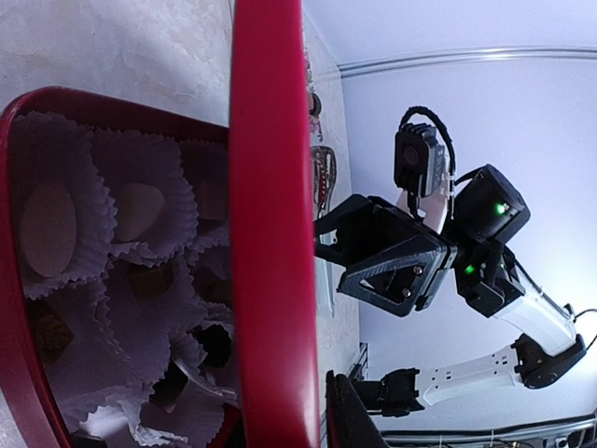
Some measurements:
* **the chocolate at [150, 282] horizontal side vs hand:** left
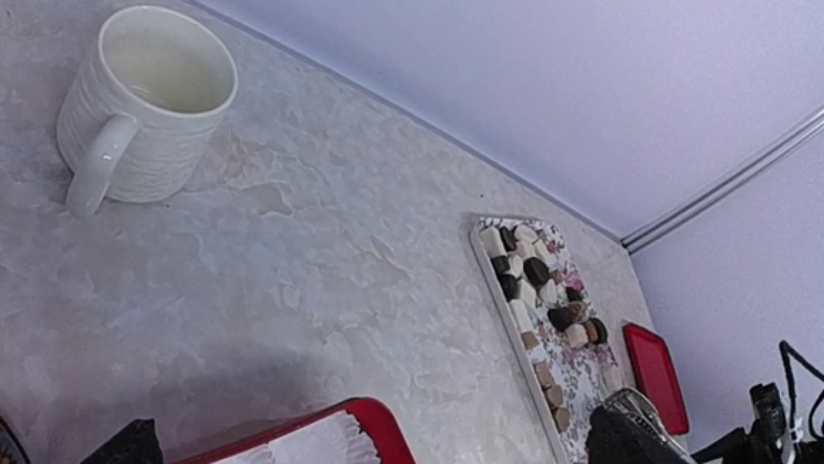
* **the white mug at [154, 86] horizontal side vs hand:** left
